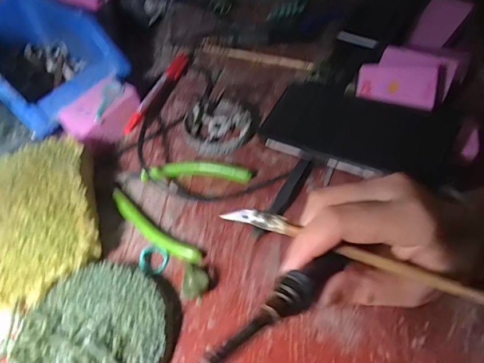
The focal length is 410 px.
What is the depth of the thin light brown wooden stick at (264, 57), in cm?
48.3
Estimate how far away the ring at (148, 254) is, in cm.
33.6
